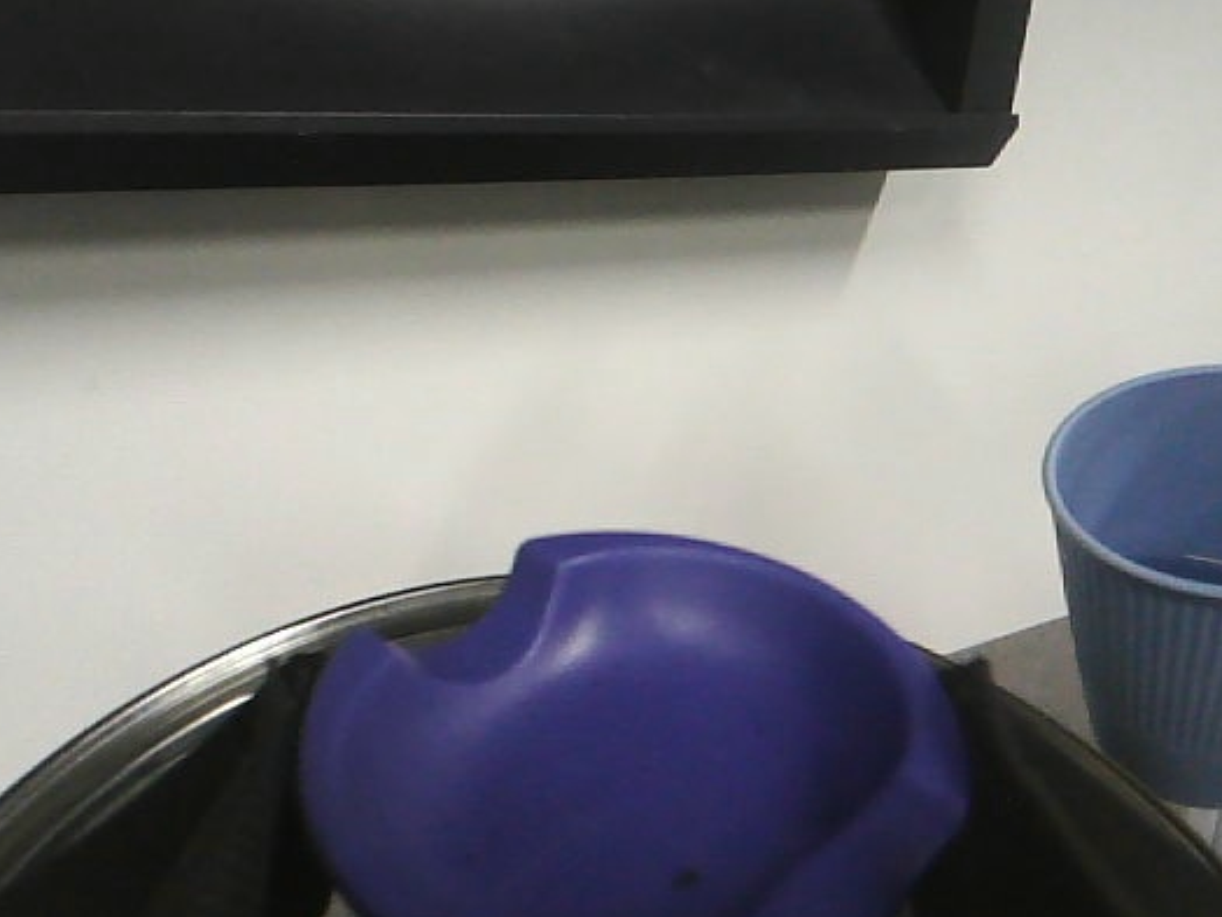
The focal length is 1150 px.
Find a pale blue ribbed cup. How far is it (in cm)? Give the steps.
Position in the image: (1211, 491)
Edge pixels: (1212, 367), (1212, 806)
Span in the image = 806 - 367 = 439 px
Actual span ≈ 12.0 cm
Distance from the camera = focal length × actual span / span in the image = 1150 × 12.0 / 439 = 31.4 cm
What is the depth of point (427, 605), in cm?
21.9
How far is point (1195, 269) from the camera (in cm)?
71.0
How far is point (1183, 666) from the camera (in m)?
0.28
